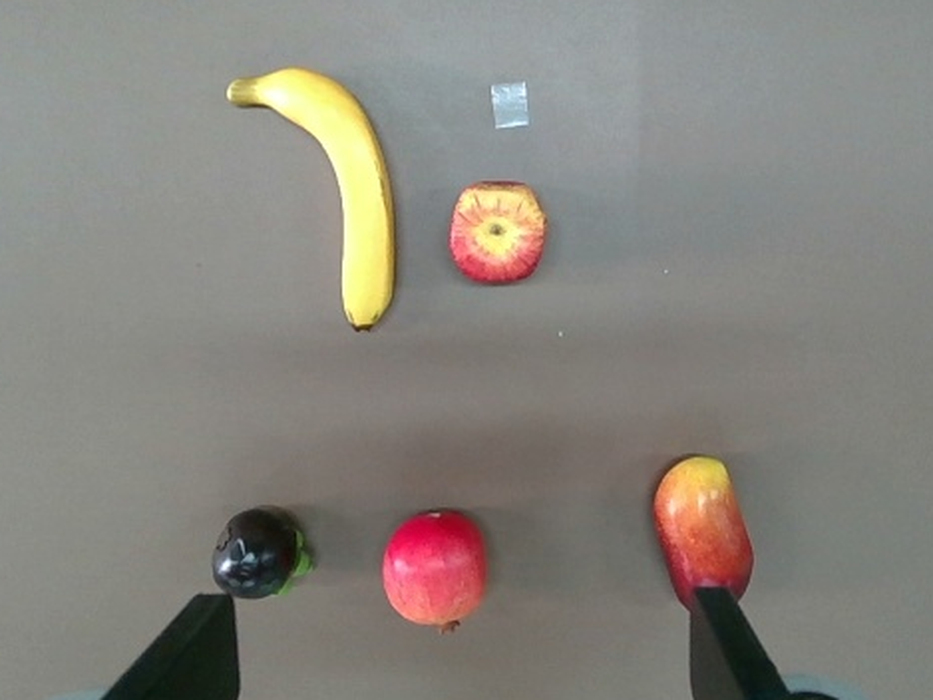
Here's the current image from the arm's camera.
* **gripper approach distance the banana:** 36.5 centimeters.
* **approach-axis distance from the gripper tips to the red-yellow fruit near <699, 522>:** 36.9 centimeters.
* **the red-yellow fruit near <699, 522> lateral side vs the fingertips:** Right.
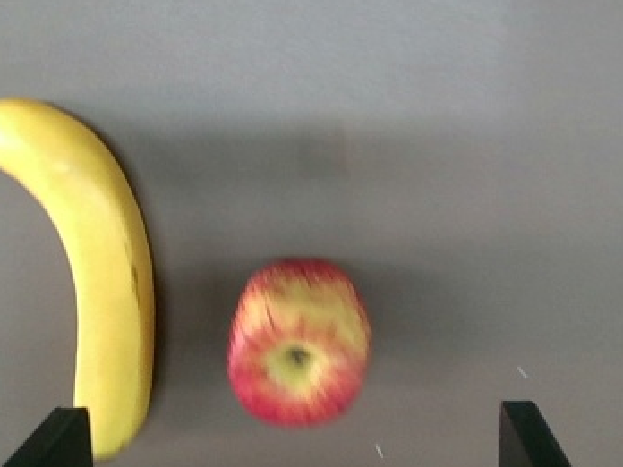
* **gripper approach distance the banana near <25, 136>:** 16.2 centimeters.
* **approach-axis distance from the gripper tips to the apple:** 14.2 centimeters.
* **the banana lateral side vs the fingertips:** Left.
